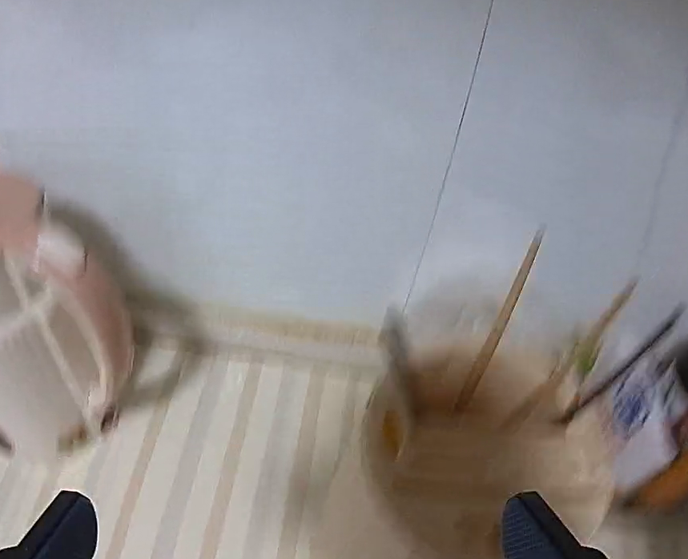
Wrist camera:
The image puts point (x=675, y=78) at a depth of twenty-seven centimetres.
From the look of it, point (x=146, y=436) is forty-one centimetres from the camera.
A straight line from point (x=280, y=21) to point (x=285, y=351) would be thirty-two centimetres long.
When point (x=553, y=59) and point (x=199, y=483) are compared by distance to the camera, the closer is point (x=553, y=59).
